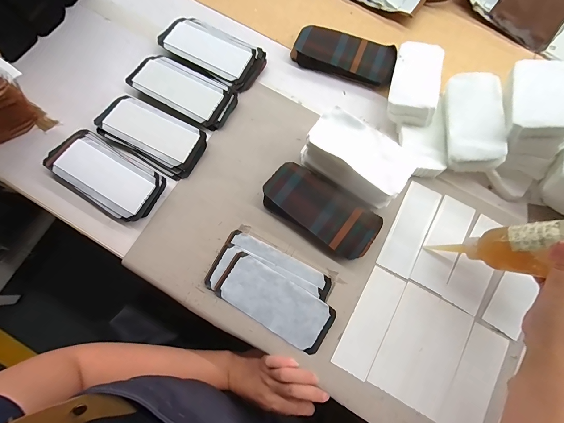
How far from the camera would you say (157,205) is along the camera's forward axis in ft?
1.384

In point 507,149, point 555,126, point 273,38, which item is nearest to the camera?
point 555,126

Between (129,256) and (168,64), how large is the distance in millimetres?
328

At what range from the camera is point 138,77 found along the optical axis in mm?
466

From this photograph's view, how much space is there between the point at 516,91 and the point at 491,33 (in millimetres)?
207

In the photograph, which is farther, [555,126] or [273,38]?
[273,38]

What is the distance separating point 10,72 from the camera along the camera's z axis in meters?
0.372

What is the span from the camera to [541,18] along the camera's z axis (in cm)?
52.2

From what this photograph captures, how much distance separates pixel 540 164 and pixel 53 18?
33.25 inches

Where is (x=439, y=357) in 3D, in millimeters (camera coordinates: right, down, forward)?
(219, 203, 384)

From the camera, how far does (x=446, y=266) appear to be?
16.30 inches

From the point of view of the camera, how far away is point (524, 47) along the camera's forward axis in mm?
507

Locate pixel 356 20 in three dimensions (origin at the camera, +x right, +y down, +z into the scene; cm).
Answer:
(14.0, -36.1, 52.2)

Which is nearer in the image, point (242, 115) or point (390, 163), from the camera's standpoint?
point (390, 163)

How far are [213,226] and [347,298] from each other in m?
0.227

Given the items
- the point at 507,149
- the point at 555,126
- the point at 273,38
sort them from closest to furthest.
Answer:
the point at 555,126 → the point at 507,149 → the point at 273,38

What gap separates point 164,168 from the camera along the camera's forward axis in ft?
1.438

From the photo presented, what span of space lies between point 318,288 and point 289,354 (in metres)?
0.096

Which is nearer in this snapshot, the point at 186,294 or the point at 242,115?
the point at 186,294

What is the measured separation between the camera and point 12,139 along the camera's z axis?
1.450ft

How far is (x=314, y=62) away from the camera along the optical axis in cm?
48.1

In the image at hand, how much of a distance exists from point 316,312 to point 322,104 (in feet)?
1.122

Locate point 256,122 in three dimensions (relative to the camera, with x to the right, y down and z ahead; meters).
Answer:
(-0.043, -0.152, 0.471)
